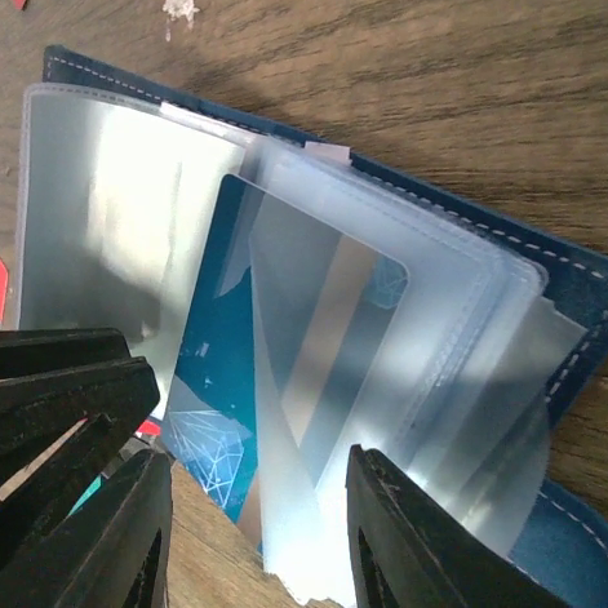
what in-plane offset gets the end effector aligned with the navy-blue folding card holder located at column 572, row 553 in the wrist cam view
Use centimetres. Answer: Right 6 centimetres, down 1 centimetre
